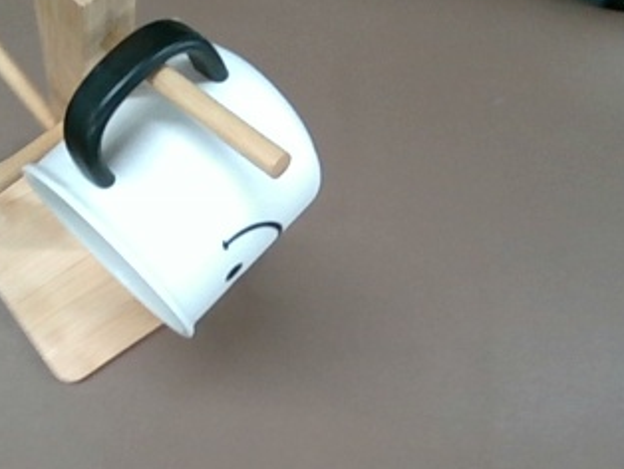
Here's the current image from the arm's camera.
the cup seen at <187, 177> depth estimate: 0.28 m.
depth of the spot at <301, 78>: 0.63 m.
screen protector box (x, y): No screen protector box visible.
